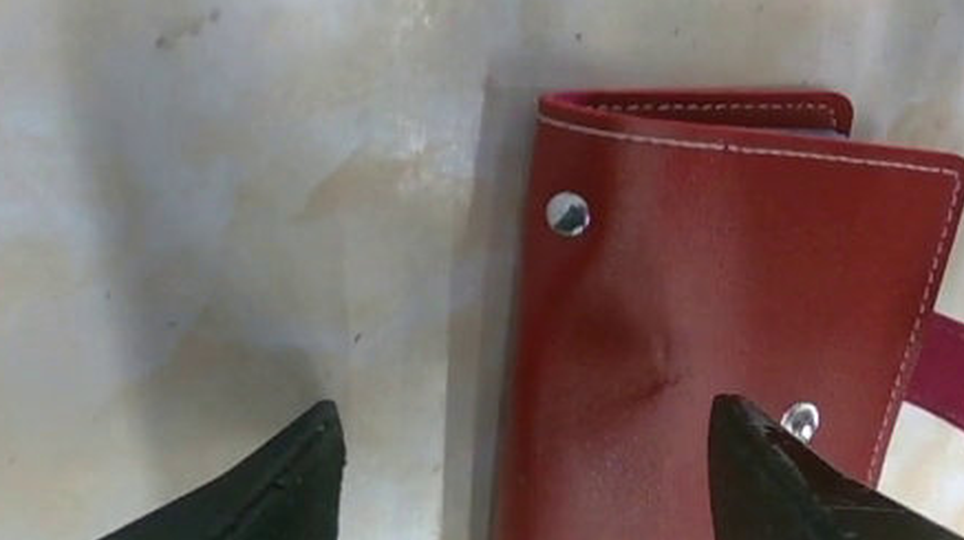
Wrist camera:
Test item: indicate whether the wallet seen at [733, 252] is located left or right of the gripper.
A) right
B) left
A) right
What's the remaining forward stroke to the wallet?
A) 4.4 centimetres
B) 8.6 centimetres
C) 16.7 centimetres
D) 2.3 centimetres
D) 2.3 centimetres
